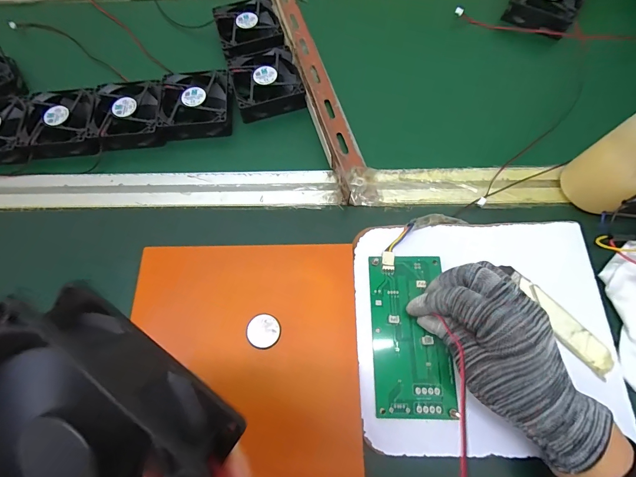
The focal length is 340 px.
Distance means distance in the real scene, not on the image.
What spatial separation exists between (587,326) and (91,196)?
503mm

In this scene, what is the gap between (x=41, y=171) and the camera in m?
0.381

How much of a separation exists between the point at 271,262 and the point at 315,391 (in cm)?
11.8

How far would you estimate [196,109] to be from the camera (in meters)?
0.391

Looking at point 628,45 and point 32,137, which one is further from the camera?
point 628,45

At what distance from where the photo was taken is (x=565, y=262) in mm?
313

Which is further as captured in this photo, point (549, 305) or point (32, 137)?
point (32, 137)

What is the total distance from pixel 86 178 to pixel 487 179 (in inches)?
17.55

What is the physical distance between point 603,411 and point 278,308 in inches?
9.61

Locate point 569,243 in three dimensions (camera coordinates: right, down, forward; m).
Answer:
(0.230, 0.005, 0.320)

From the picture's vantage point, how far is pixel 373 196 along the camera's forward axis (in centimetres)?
36.2

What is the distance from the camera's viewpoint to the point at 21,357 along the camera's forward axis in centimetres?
10.0

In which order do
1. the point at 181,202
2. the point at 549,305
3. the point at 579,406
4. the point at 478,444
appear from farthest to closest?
1. the point at 181,202
2. the point at 549,305
3. the point at 478,444
4. the point at 579,406

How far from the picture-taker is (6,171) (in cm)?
39.6

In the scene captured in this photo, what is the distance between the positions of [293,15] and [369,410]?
488mm

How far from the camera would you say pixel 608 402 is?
0.892ft

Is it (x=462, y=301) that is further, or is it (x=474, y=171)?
(x=474, y=171)

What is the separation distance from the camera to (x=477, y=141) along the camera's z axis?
0.513 metres

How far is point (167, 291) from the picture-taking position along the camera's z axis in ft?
1.001

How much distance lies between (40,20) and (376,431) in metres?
0.710

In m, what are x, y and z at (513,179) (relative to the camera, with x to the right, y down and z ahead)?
(0.208, -0.062, 0.371)

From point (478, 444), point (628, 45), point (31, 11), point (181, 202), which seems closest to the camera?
point (478, 444)

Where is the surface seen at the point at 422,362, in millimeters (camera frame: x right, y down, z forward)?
(87, 104, 283)
